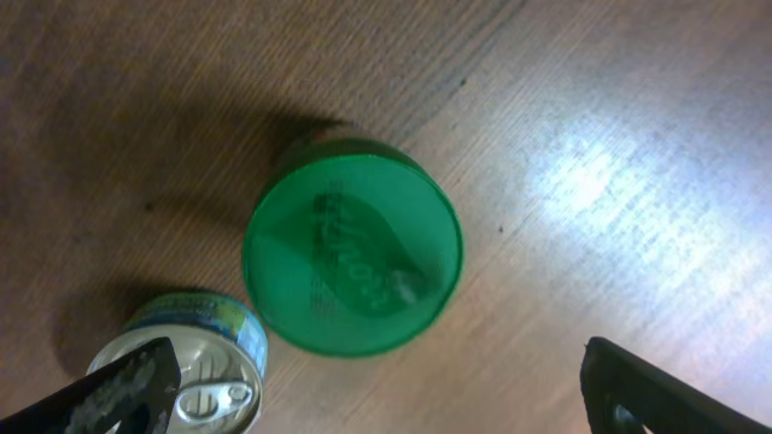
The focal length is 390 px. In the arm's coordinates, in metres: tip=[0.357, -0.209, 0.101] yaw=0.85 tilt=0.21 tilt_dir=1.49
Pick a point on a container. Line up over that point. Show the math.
Container: pixel (355, 245)
Spot straight below the gripper: (367, 302)
Offset right in the picture ~ -0.004 m
Offset up in the picture ~ 0.019 m
Picture right, in the arm's axes = (cos(yaw), sin(yaw)) = (cos(0.85), sin(0.85)) = (0.660, 0.751)
Picture up, in the arm's axes = (-sin(yaw), cos(yaw)) = (-0.751, 0.660)
Move = offset right * picture right + offset up * picture up = -0.004 * (0.660, 0.751) + 0.019 * (-0.751, 0.660) = (-0.017, 0.010) m
Goal = tip + move = (0.357, -0.209) + (-0.017, 0.010) = (0.340, -0.199) m
Length of the move = sqrt((-0.017)**2 + 0.010**2) = 0.01972 m
Lined up to begin with (within 0.02 m)? 0.01972 < 0.02, so yes
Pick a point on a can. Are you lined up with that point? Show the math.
Can: pixel (212, 329)
Spot straight below the gripper: (367, 302)
Offset right in the picture ~ -0.063 m
Offset up in the picture ~ -0.038 m
Picture right, in the arm's axes = (cos(yaw), sin(yaw)) = (cos(0.85), sin(0.85)) = (0.660, 0.751)
Picture up, in the arm's axes = (-sin(yaw), cos(yaw)) = (-0.751, 0.660)
Move = offset right * picture right + offset up * picture up = -0.063 * (0.660, 0.751) + (-0.038) * (-0.751, 0.660) = (-0.013, -0.072) m
Goal = tip + move = (0.357, -0.209) + (-0.013, -0.072) = (0.344, -0.281) m
Length of the move = sqrt((-0.013)**2 + (-0.072)**2) = 0.073 m
Lined up (within 0.02 m)? 0.073 >= 0.02, so no
